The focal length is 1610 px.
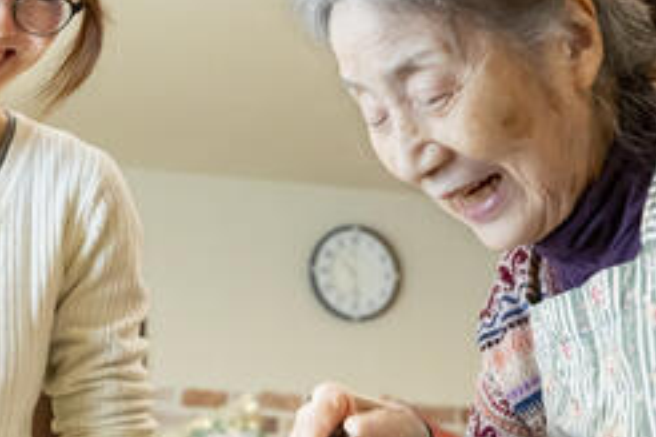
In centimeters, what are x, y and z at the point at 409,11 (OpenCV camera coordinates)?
(6, -16, 128)

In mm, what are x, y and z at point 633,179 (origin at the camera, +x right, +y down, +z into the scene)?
(240, -30, 1305)

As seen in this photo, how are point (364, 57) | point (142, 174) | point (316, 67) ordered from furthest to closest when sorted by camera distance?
point (142, 174)
point (316, 67)
point (364, 57)

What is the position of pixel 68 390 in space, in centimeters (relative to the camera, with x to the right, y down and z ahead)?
(-26, 17, 157)

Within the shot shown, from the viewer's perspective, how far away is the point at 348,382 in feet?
19.4

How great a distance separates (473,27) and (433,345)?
4809 millimetres

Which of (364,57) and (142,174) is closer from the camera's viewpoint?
(364,57)

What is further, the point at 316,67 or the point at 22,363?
the point at 316,67

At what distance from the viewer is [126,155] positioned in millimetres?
5571

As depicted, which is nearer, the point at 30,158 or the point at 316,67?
the point at 30,158

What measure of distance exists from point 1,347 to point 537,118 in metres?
0.55

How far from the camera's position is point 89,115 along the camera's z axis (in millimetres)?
5107

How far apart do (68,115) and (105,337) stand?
11.8 feet

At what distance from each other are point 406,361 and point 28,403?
14.8 feet

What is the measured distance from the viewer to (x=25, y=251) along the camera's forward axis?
1.53 meters

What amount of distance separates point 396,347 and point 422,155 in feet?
15.4

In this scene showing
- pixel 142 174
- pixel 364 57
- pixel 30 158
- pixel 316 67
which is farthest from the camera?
pixel 142 174

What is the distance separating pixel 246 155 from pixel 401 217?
0.80 metres

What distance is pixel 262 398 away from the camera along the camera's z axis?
5.67 m

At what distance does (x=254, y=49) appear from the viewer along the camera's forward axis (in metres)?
4.54

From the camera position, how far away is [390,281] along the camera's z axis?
6.02m

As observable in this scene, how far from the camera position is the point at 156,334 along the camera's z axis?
5.60 m

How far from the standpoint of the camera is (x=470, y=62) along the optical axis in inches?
50.1
